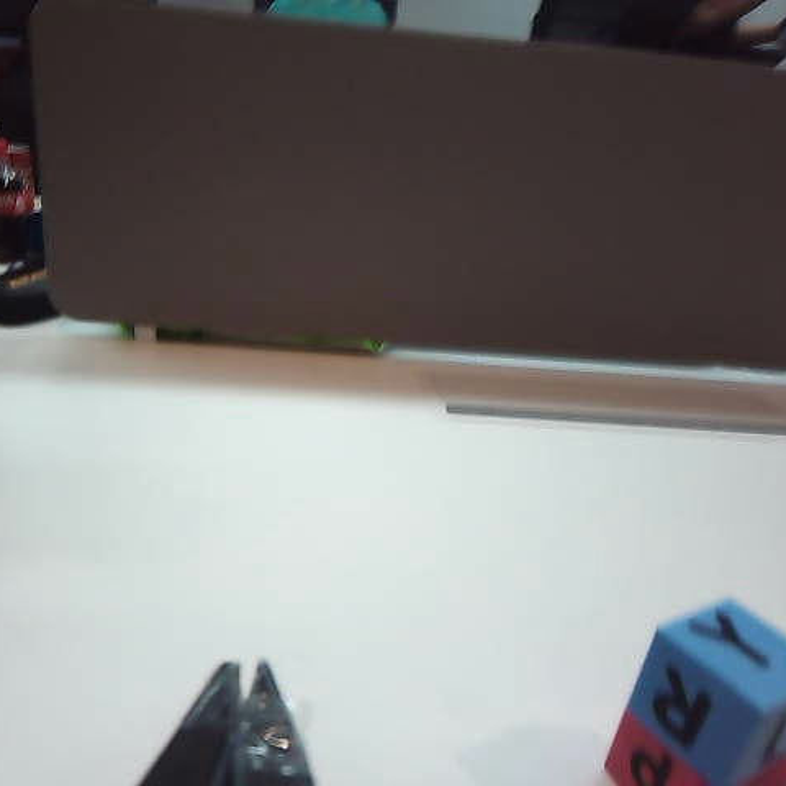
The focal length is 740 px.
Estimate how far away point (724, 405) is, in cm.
81.7
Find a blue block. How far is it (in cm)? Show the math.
Pixel: (727, 688)
Endpoints: (680, 755), (769, 625)
Size in the image = √((769 − 680)² + (755 − 625)²) = 158 px
Physical size ≈ 6.8 cm
Distance from the camera = focal length × physical size / size in the image = 740 × 6.8 / 158 = 31.8 cm
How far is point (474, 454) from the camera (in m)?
0.67
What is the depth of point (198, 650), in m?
0.43
